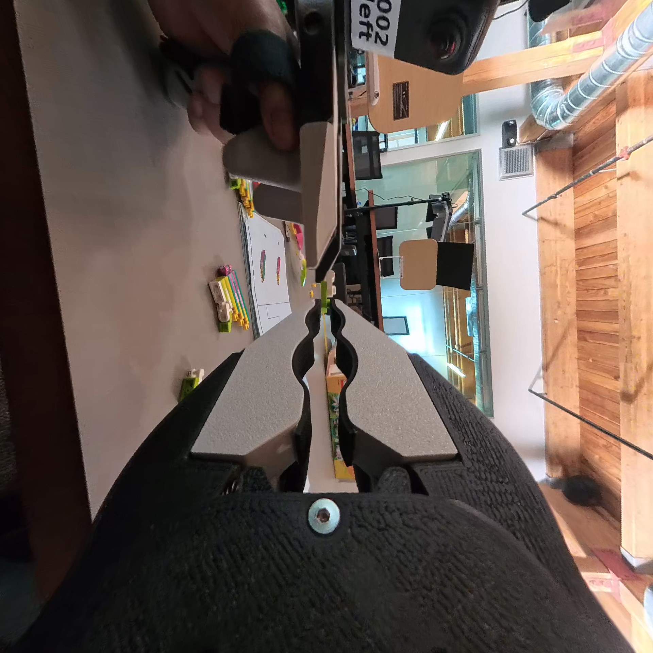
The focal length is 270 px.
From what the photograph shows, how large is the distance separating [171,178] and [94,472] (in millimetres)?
164

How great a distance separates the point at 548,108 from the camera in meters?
2.639

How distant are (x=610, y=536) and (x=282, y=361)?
486.3 cm

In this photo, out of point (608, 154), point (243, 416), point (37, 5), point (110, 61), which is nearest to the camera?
point (243, 416)

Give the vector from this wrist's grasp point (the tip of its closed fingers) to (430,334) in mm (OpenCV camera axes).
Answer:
(1529, 126, 3890)

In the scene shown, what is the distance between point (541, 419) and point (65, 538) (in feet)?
16.414

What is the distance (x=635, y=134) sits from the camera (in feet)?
7.629

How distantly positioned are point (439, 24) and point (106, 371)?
0.249 meters

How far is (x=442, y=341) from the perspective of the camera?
402.3 centimetres

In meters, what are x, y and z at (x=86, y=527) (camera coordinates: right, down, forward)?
(-0.095, 0.080, 0.109)

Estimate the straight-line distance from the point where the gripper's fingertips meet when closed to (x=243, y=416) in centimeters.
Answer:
9.1

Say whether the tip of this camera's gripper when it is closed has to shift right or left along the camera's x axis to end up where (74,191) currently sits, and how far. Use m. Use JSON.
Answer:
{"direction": "left", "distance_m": 0.104}

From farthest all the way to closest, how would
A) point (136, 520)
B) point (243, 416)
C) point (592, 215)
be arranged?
point (592, 215) > point (243, 416) > point (136, 520)

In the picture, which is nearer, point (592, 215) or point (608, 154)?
point (608, 154)

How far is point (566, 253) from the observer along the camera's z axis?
3.533m

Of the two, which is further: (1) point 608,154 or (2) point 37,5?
(1) point 608,154

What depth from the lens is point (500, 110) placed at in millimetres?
3554

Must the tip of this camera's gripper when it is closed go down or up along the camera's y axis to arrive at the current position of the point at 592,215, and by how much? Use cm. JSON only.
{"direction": "up", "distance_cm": 129.1}

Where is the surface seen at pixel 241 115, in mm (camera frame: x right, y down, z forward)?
(-43, -108, 140)

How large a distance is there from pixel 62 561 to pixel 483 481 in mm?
159

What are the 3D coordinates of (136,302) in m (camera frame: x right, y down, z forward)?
(-0.096, -0.012, 0.139)

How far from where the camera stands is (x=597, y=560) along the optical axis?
2756 mm

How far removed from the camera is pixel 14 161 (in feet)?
0.327

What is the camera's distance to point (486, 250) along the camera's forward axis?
376.6 centimetres

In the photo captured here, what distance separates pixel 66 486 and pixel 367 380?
12.5 cm

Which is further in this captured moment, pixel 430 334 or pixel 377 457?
pixel 430 334

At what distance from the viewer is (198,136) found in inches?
8.07
